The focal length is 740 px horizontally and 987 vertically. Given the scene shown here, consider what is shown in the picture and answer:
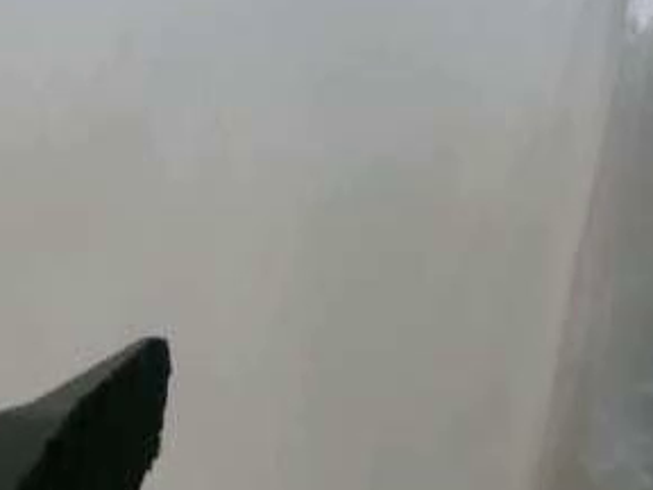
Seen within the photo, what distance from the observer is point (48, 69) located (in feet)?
1.58

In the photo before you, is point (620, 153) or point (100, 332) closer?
point (620, 153)

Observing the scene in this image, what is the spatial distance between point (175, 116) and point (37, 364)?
0.559 ft

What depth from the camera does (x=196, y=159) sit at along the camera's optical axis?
484 mm

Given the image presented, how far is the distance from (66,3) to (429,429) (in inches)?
12.09

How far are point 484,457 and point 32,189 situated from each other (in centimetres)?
33.0

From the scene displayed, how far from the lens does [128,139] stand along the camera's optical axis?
48.7 centimetres

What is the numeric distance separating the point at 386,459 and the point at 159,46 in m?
0.25

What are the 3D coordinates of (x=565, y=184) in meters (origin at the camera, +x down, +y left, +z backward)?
(-0.028, -0.152, -0.459)

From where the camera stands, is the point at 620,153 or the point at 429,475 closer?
the point at 620,153

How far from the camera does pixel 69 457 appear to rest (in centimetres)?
9.7

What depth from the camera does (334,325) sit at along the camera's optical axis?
0.50 m

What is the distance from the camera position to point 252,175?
0.48 metres

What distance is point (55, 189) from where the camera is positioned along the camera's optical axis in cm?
49.9

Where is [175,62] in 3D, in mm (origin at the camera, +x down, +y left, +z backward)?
(-82, 90, -473)

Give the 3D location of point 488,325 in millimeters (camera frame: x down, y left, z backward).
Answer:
(41, -109, -484)

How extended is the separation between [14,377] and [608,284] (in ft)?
1.32

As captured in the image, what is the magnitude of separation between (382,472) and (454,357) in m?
0.08

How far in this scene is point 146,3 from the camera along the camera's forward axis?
46.7 cm

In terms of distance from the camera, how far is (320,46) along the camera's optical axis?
0.46 metres
